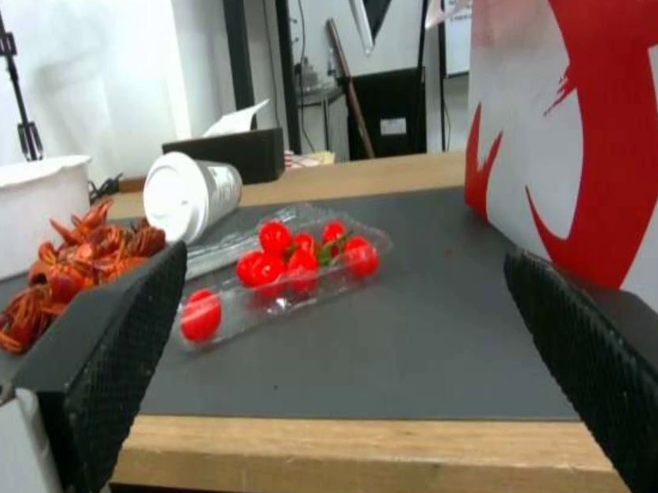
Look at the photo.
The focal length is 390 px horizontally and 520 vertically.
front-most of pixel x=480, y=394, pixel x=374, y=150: pixel x=480, y=394
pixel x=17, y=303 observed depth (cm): 33
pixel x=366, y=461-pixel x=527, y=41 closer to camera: pixel x=366, y=461
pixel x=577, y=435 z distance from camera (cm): 19
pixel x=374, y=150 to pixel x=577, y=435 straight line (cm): 271
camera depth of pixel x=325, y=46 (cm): 279
